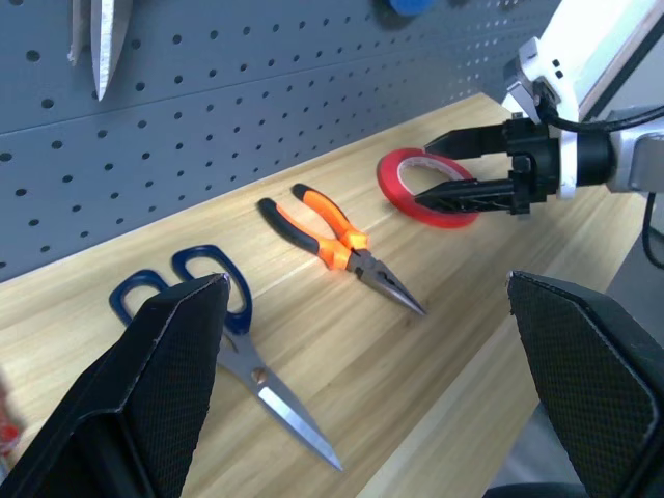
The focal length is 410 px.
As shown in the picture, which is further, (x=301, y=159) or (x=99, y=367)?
(x=301, y=159)

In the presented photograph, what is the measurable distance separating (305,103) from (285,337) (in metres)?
0.20

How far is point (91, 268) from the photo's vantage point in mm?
278

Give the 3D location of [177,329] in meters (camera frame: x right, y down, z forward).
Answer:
(-0.028, 0.014, 0.076)

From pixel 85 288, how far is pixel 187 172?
0.353 feet

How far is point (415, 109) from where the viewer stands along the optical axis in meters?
0.50

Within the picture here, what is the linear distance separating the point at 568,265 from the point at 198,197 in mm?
349

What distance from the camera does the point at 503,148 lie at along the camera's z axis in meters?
0.36

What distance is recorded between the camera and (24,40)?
18.4 centimetres

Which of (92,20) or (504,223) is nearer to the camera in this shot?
(92,20)

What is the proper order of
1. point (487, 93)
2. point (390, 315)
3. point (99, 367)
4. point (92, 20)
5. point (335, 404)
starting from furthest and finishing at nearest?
point (487, 93), point (390, 315), point (335, 404), point (92, 20), point (99, 367)

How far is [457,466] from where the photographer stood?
0.25m

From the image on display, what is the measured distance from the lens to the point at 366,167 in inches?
16.57

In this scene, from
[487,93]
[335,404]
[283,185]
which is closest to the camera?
[335,404]

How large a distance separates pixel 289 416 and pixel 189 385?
17.4 cm

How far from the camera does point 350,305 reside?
0.30m

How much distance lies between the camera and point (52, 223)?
25.6cm

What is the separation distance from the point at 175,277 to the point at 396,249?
7.11 inches

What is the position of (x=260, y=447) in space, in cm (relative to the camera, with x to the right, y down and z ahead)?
(-3.8, 11.0, 22.8)

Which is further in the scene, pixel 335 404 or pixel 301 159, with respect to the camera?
pixel 301 159

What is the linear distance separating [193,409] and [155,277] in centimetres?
21.6

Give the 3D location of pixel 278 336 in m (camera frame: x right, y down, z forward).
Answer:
(-0.034, 0.057, 0.275)

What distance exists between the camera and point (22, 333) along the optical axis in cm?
23.9
